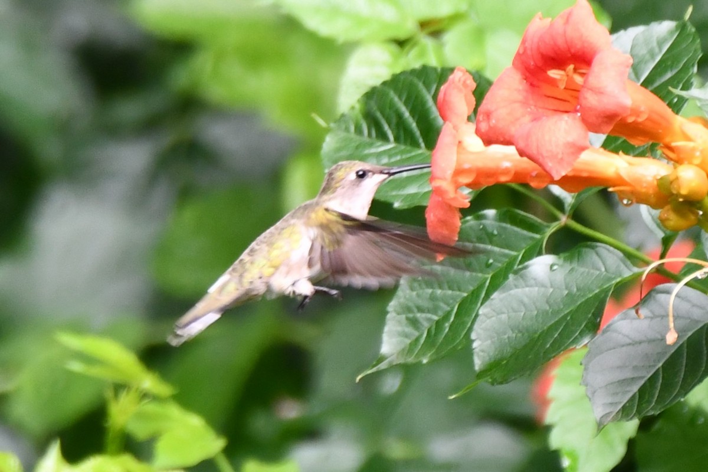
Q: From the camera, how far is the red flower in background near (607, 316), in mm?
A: around 415 millimetres
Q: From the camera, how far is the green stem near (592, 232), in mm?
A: around 326 millimetres
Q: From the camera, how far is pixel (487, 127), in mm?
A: around 287 millimetres
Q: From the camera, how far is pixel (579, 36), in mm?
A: around 279 millimetres
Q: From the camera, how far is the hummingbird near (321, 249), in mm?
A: around 357 millimetres
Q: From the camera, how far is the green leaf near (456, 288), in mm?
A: around 326 millimetres
